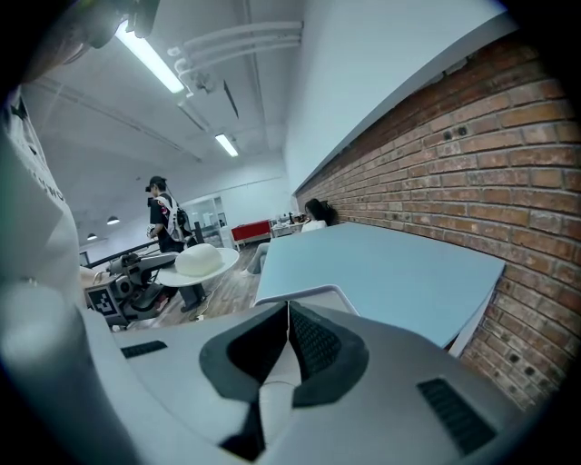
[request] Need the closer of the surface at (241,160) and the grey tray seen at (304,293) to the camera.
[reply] The grey tray seen at (304,293)
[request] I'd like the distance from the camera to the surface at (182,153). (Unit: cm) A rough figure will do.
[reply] About 317 centimetres
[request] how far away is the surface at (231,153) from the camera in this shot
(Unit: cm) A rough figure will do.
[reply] About 335 centimetres
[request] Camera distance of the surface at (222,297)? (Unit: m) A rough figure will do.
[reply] About 1.76 metres
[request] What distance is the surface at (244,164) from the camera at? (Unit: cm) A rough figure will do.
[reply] About 418 centimetres
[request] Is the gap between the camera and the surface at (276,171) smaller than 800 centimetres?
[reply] Yes
